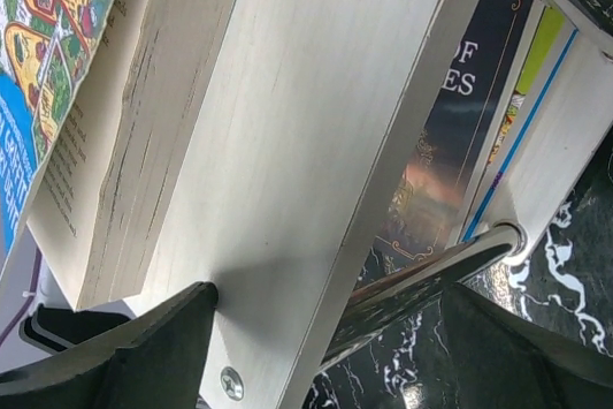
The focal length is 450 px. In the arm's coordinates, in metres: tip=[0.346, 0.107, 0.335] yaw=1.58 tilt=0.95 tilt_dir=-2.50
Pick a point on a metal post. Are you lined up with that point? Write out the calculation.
Metal post: at (442, 269)
Spot straight below the gripper: (326, 291)
Gap right in the picture ~ -0.021 m (measured parallel to the ground, though from here the point appears right of the landing spot)
Gap up in the picture ~ -0.020 m (measured parallel to the ground, though from here the point appears above the landing spot)
Picture right, in the arm's axes = (cos(yaw), sin(yaw)) = (cos(1.58), sin(1.58)) = (-0.009, 1.000)
Picture up, in the arm's axes = (-sin(yaw), cos(yaw)) = (-1.000, -0.009)
Move = gap right * picture right + gap up * picture up = -0.021 * (-0.009, 1.000) + (-0.020) * (-1.000, -0.009) = (0.020, -0.021) m
Target = tip + move = (0.346, 0.107) + (0.020, -0.021) = (0.366, 0.086) m
Length of the move = sqrt(0.020**2 + (-0.021)**2) = 0.029 m
Lined up (within 0.02 m)? 0.029 >= 0.02, so no
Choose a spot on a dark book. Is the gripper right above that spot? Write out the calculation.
Dark book: at (454, 148)
Spot straight below the gripper: (326, 291)
Gap right in the picture ~ -0.044 m (measured parallel to the ground, though from here the point appears right of the landing spot)
Gap up in the picture ~ 0.051 m
Picture right, in the arm's axes = (cos(yaw), sin(yaw)) = (cos(1.58), sin(1.58)) = (-0.009, 1.000)
Picture up, in the arm's axes = (-sin(yaw), cos(yaw)) = (-1.000, -0.009)
Move = gap right * picture right + gap up * picture up = -0.044 * (-0.009, 1.000) + 0.051 * (-1.000, -0.009) = (-0.051, -0.044) m
Target = tip + move = (0.346, 0.107) + (-0.051, -0.044) = (0.295, 0.063) m
Length of the move = sqrt((-0.051)**2 + (-0.044)**2) = 0.067 m
Lined up (within 0.02 m)? 0.067 >= 0.02, so no
